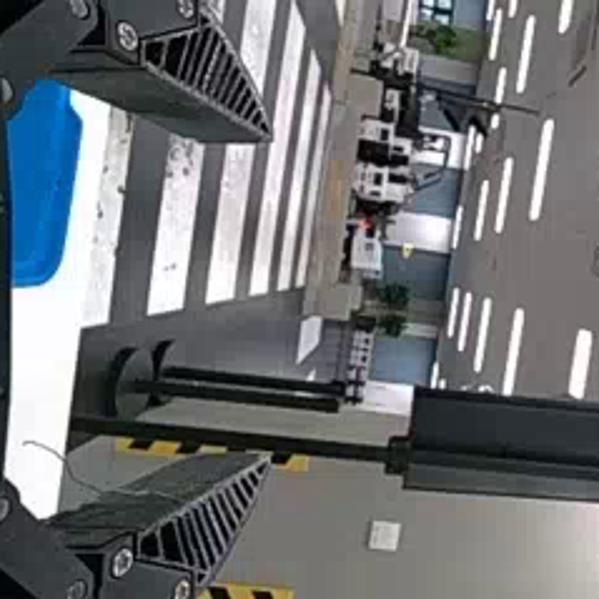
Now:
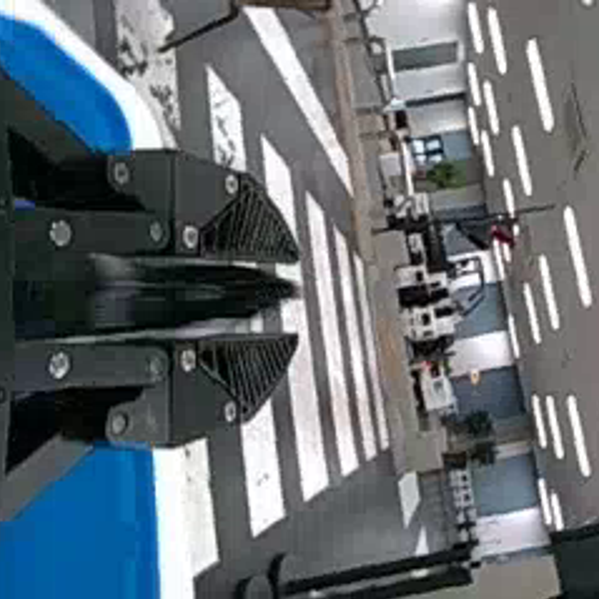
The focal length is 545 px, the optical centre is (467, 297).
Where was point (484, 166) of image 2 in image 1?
[488, 46]
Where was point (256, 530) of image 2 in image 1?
[152, 310]
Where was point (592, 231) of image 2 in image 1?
[563, 151]
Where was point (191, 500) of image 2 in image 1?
[95, 259]
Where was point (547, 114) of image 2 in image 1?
[566, 15]
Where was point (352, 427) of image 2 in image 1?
[272, 254]
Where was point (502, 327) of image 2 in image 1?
[449, 213]
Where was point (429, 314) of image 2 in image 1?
[383, 176]
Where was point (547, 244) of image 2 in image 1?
[519, 148]
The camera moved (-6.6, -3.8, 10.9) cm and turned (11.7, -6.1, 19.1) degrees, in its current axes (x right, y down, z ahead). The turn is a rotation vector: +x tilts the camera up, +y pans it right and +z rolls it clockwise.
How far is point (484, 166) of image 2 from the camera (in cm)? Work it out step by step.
Match in image 1: (488, 46)
Lens distortion: small
Without the rotation = (488, 46) rotated by (-11.7, 6.1, -19.1) degrees = (482, 166)
Parallax in x = 482 − 484 = -2 px, too small to triangulate
Depth by eye ≈ 971.0 cm
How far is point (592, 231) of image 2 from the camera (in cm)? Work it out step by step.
Match in image 1: (563, 151)
Lens distortion: small
Without the rotation = (563, 151) rotated by (-11.7, 6.1, -19.1) degrees = (584, 230)
Parallax in x = 584 − 592 = -8 px, too small to triangulate
Depth by eye ≈ 565.2 cm
